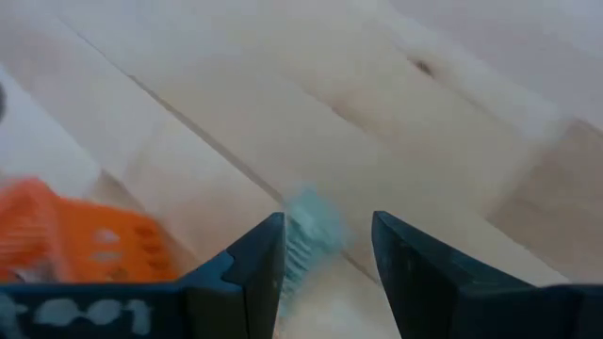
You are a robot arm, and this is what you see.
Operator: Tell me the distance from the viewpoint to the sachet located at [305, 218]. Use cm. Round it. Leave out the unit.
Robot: 12
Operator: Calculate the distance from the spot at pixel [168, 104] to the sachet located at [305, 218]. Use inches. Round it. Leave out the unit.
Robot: 3
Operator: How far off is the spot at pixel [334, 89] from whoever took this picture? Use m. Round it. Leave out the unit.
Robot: 0.12
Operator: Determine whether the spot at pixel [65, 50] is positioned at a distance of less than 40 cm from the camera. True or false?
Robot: True.
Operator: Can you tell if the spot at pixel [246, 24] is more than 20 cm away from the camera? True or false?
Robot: False.
